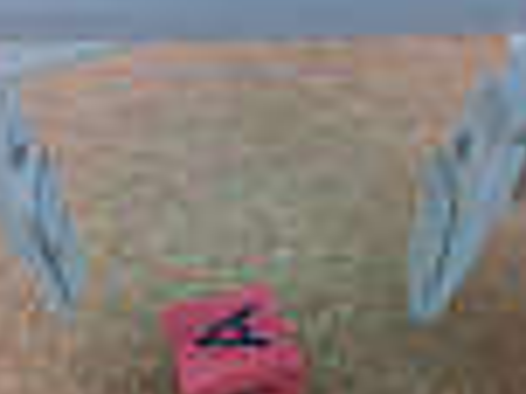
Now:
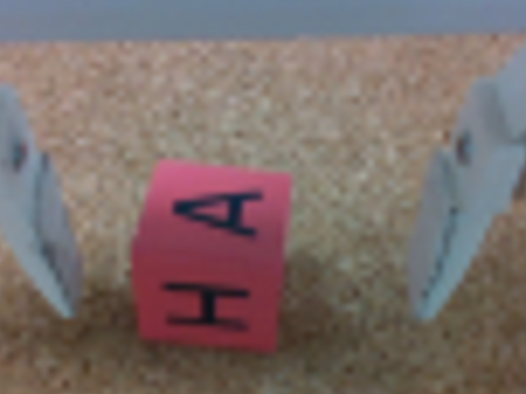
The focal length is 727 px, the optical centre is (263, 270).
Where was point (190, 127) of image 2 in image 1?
[140, 255]
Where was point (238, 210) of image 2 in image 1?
[245, 326]
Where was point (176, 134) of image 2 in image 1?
[132, 265]
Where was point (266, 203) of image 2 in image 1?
[262, 313]
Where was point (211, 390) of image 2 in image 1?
out of view
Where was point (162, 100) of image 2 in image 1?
[105, 238]
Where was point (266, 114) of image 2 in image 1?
[194, 221]
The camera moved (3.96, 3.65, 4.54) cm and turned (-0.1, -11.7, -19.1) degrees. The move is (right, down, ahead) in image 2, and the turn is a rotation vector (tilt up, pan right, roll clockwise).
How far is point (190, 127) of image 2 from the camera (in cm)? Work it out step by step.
Match in image 1: (140, 255)
Lens distortion: small
Corrected for the turn = (140, 255) rotated by (0.1, 11.7, 19.1) degrees = (299, 239)
Parallax in y = 239 - 127 = 112 px
Pixels from centre = 239 - 270 = -31 px
Depth = (focal length × move down - pixels from centre × move ahead) / parallax = (727 × 3.65 - (-31) × 4.54) / 112 = (2653.55 - (-140.74)) / 112 = 2794.29 / 112 = 24.9 cm
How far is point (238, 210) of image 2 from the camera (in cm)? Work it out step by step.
Match in image 1: (245, 326)
Lens distortion: small
Corrected for the turn = (245, 326) rotated by (0.1, 11.7, 19.1) degrees = (375, 341)
Parallax in x = 375 - 238 = 137 px
Pixels from centre = 375 - 263 = 112 px
Depth = (focal length × move right - pixels from centre × move ahead) / parallax = (727 × 3.96 - 112 × 4.54) / 137 = (2878.92 - 508.48) / 137 = 2370.44 / 137 = 17.3 cm
